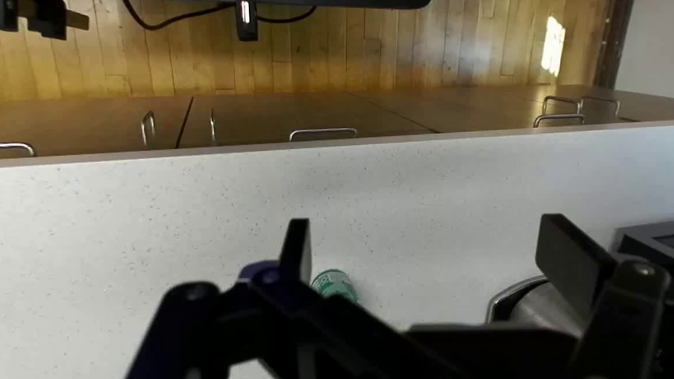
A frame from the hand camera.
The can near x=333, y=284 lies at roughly 57.0 centimetres from the camera.
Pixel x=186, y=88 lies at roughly 115.7 centimetres from the camera.
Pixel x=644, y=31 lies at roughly 144.0 centimetres from the camera.
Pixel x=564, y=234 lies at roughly 14.0 centimetres from the camera.
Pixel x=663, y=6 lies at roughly 137.8 centimetres from the camera.
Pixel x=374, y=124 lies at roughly 71.2 centimetres from the camera.
